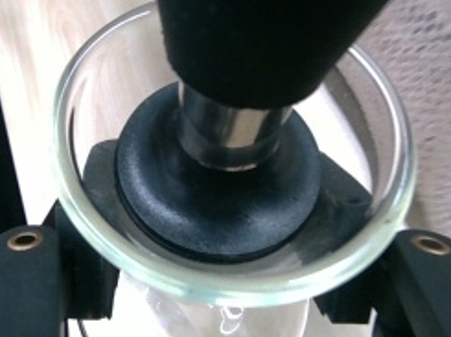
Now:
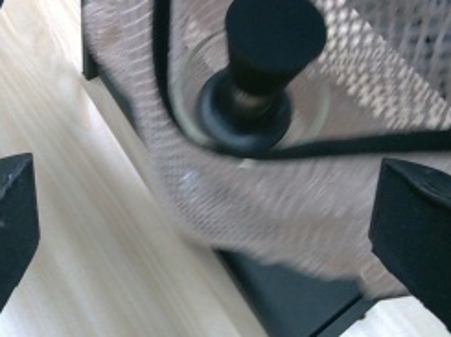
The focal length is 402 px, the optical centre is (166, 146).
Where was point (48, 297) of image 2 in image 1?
hidden
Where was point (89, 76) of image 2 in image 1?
out of view
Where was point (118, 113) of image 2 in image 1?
hidden
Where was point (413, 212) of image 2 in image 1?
on the gripper
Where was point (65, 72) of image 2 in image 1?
out of view
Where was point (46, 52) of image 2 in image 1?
out of view
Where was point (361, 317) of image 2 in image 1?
out of view
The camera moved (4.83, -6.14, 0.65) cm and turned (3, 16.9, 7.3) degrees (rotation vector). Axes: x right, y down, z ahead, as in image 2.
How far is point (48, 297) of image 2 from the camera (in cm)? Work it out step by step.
Match in image 1: hidden, so can't triangulate
Depth by eye ≈ 28.9 cm
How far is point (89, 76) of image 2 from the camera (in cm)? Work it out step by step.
Match in image 1: out of view, so can't triangulate
Depth by eye ≈ 37.1 cm
